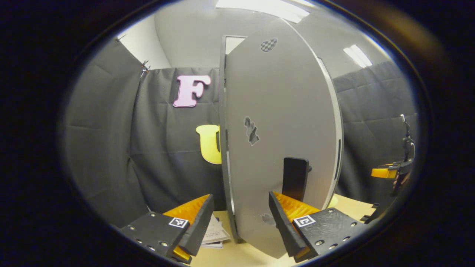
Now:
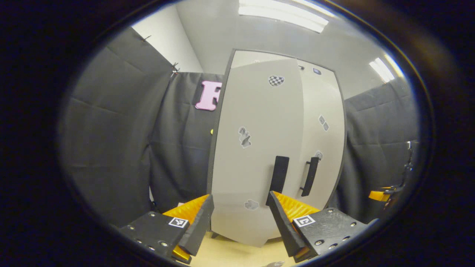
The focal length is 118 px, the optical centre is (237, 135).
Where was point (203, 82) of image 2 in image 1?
[178, 77]
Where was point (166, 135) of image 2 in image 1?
[147, 144]
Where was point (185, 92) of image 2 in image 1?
[160, 90]
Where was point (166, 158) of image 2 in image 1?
[154, 169]
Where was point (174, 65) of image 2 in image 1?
[144, 63]
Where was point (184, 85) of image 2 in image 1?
[157, 83]
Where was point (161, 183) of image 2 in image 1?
[157, 198]
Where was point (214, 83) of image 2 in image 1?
[191, 77]
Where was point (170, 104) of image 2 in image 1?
[144, 106]
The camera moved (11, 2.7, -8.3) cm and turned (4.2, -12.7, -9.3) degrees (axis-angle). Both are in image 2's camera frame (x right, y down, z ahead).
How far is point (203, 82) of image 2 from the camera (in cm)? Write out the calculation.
Match in image 1: (178, 77)
Lens distortion: too large to triangulate
Estimated depth ~ 103.2 cm
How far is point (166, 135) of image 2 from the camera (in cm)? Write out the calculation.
Match in image 1: (147, 144)
Lens distortion: too large to triangulate
Estimated depth ~ 86.2 cm
